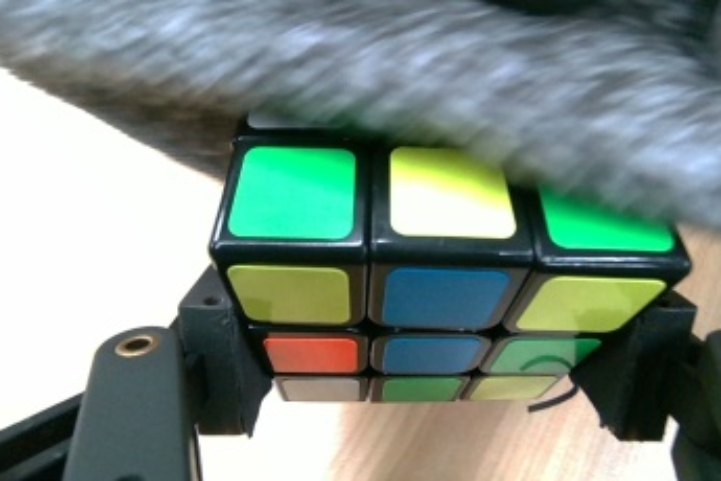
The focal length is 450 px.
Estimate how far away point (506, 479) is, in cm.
12.9
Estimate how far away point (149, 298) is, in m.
0.167
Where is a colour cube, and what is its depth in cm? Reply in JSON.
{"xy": [431, 285], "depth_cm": 6.4}
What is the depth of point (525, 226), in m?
0.061
